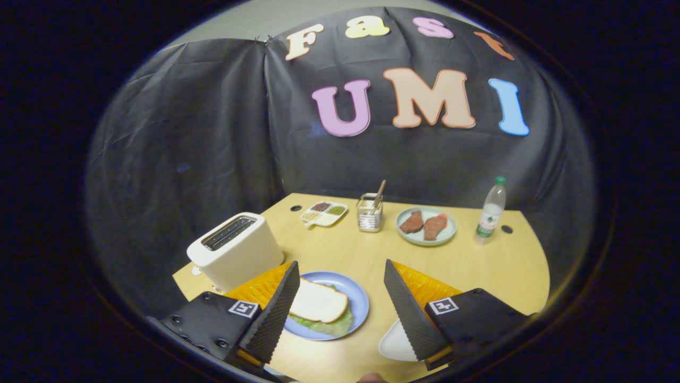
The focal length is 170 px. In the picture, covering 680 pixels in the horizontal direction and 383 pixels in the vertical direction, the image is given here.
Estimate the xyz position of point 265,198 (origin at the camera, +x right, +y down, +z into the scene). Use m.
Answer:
(-0.461, 0.003, 0.956)

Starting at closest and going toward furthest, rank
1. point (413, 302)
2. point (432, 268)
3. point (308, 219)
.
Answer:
point (413, 302) < point (432, 268) < point (308, 219)

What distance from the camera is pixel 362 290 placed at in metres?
0.32

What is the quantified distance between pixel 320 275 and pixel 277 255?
0.447ft

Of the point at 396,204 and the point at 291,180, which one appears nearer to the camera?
the point at 396,204

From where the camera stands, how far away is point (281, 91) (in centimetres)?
75.4

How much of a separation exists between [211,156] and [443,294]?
93.1cm

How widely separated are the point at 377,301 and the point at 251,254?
0.30 meters

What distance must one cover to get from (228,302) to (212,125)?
0.92 metres

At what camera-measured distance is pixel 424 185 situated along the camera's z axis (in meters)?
0.72

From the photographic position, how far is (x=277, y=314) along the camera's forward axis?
0.243 feet

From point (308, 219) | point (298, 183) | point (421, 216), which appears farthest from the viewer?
point (298, 183)

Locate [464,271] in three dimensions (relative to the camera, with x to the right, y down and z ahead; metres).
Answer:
(0.310, 0.217, 0.333)

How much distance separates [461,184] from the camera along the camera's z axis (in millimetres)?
634

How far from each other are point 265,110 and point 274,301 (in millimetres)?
1120

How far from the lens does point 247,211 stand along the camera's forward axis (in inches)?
33.07

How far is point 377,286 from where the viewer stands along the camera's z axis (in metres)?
0.35

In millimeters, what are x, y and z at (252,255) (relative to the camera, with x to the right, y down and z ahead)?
(-207, 148, 334)

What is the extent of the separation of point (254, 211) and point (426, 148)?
3.071 feet

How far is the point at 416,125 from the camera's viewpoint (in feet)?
1.98

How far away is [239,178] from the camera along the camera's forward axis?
79.1 centimetres

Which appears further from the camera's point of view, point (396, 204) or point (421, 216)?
point (396, 204)

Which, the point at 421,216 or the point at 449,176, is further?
the point at 449,176
